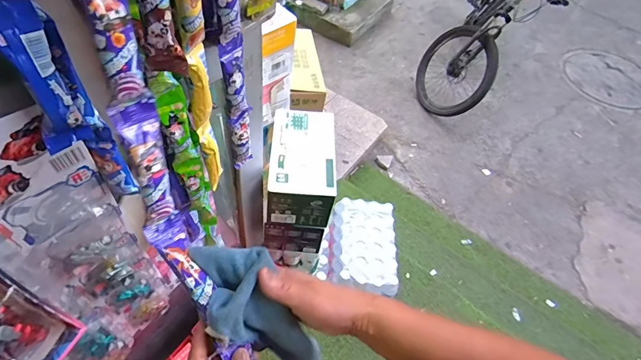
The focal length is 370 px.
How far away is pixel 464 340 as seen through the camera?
368mm

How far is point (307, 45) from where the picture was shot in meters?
1.91

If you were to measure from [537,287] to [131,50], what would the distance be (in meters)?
2.35

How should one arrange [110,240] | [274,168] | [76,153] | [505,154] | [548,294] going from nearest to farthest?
1. [76,153]
2. [110,240]
3. [274,168]
4. [548,294]
5. [505,154]

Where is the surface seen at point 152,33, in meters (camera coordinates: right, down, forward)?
(-0.149, -0.130, 0.313)

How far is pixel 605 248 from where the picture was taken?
2.31m

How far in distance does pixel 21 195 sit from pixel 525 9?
8.800 ft

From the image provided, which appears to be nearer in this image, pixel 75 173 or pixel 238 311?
pixel 238 311

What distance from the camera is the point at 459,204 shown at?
7.696 feet

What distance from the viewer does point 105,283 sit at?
57.3 centimetres

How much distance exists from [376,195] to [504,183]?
3.039 ft

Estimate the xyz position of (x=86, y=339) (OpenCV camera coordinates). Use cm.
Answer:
(-39.5, 27.0, 60.7)

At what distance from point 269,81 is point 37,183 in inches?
35.80

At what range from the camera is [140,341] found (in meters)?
0.95

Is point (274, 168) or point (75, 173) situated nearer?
point (75, 173)

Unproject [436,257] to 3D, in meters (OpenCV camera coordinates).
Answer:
(0.582, 0.389, 1.894)

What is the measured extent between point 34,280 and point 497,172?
8.617 ft

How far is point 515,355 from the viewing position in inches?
14.16

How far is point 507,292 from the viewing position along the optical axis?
1.85m

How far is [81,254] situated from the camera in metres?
0.47

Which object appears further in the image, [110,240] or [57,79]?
[110,240]

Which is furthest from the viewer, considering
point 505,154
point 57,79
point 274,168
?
point 505,154

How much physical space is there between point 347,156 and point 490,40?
4.255 ft
